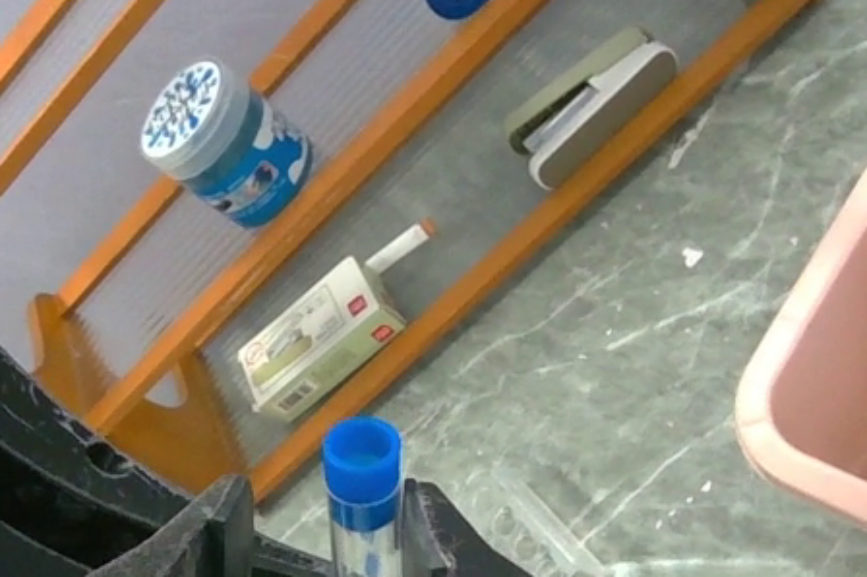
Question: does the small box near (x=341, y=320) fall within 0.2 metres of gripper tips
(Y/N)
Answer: N

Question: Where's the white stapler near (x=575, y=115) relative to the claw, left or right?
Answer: right

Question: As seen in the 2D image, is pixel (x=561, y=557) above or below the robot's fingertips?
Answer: below

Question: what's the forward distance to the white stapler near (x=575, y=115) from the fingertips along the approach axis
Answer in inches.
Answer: 15.0 inches

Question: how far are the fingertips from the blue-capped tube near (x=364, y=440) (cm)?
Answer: 1.7 centimetres

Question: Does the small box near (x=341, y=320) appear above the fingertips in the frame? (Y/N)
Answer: Y

